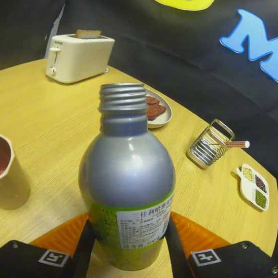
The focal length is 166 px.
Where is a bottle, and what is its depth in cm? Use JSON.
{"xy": [127, 178], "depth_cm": 8.1}
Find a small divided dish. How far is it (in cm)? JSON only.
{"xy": [254, 186], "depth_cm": 37.5}
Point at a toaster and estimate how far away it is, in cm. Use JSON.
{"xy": [77, 56], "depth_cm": 38.2}
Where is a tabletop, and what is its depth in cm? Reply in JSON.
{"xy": [47, 127], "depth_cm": 33.2}
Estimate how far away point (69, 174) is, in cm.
27.2
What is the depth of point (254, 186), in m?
0.377
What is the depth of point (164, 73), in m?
0.663
